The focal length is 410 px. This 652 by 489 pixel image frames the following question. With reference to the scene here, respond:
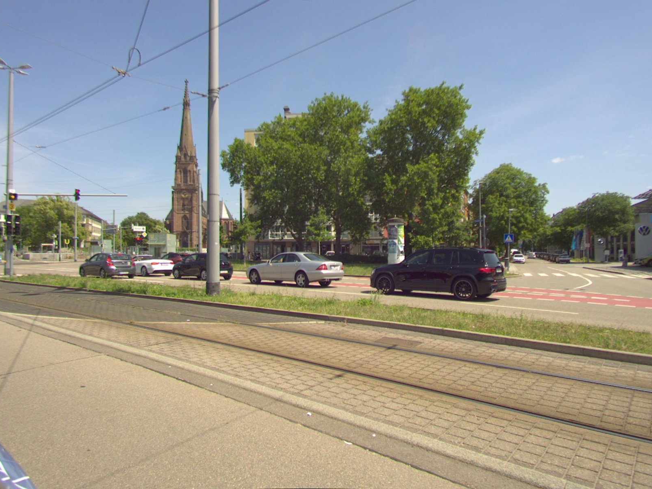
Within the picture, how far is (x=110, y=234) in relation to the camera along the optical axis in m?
69.9

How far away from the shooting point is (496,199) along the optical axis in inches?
2749

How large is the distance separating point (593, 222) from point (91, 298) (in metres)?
71.6

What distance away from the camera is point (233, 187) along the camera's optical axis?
5415 centimetres

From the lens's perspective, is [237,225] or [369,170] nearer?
[369,170]

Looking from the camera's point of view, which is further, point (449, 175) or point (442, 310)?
point (449, 175)

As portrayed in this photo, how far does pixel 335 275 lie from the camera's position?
17.2 metres

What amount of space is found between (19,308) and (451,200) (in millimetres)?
37523

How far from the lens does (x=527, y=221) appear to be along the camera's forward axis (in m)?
68.5

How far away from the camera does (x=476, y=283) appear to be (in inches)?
493

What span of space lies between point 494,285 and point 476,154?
32003mm

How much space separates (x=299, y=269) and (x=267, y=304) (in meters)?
6.83

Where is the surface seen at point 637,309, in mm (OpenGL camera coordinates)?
(8654, -1742, -11686)

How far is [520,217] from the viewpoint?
68.6m

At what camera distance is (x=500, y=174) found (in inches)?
2978

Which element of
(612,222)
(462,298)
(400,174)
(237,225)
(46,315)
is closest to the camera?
(46,315)

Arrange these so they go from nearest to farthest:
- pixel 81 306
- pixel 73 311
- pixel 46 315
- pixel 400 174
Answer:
pixel 46 315
pixel 73 311
pixel 81 306
pixel 400 174

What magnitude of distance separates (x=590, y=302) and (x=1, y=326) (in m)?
15.8

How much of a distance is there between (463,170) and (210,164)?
1404 inches

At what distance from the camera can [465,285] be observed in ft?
41.8

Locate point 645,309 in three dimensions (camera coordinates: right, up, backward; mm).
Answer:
(8746, -1733, -11516)

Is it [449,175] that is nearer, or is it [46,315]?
[46,315]

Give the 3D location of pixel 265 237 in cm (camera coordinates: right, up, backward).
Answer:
(-922, 103, -6104)
